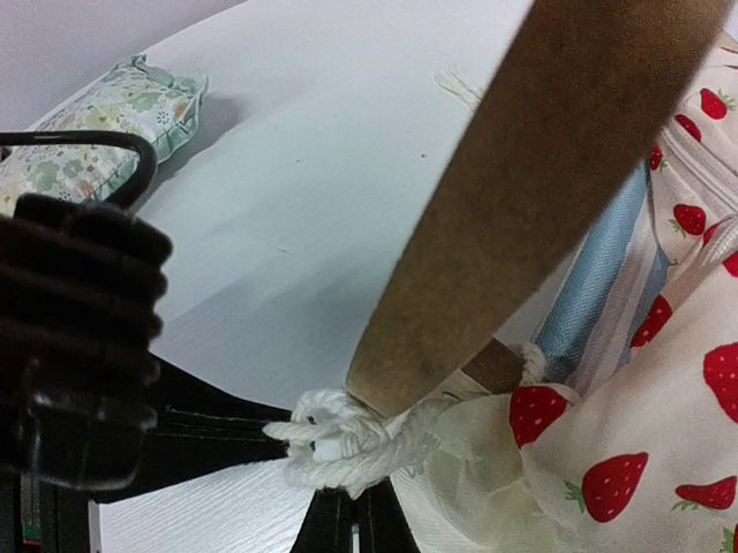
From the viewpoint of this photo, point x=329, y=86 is 304 mm away.
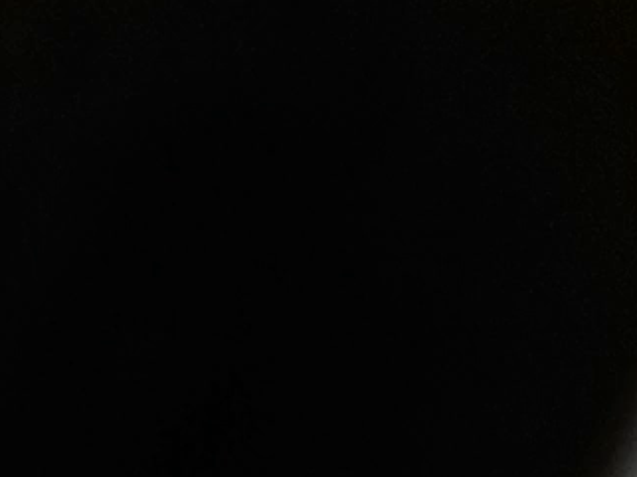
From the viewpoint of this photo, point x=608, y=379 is 140 mm away.
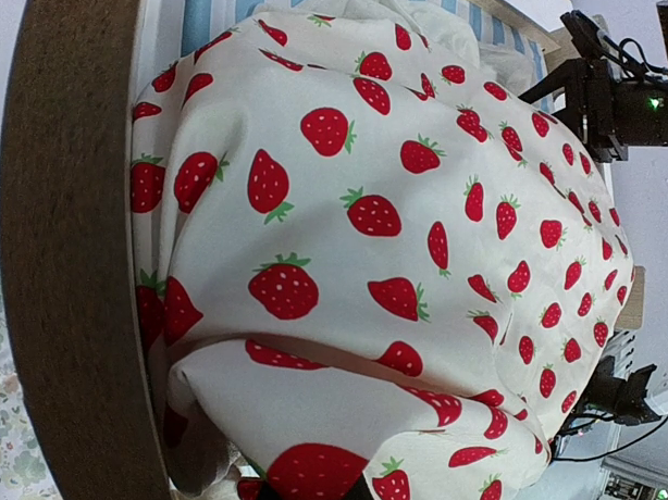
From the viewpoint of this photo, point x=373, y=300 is 103 mm away.
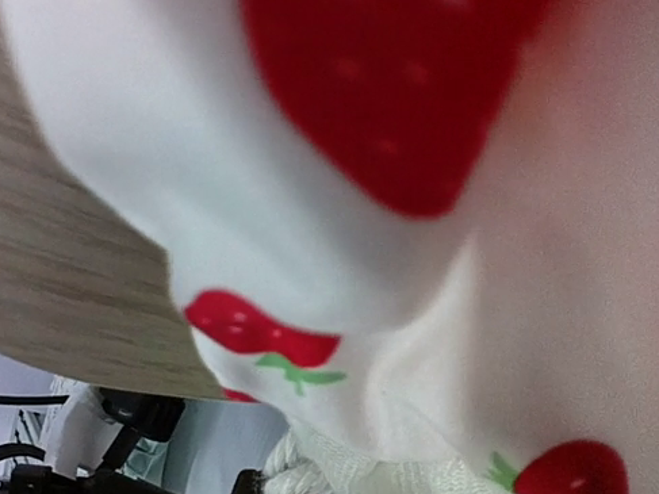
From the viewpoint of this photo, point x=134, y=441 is 173 mm away.
